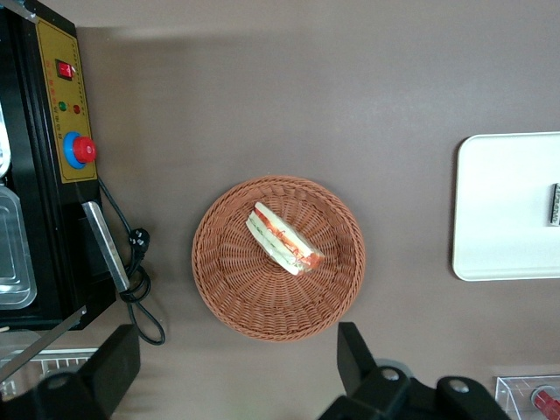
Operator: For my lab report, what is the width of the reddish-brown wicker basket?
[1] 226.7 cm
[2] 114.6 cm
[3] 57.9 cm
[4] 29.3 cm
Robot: [4]
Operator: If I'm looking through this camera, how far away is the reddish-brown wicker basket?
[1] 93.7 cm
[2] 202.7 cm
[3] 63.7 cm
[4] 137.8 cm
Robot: [3]
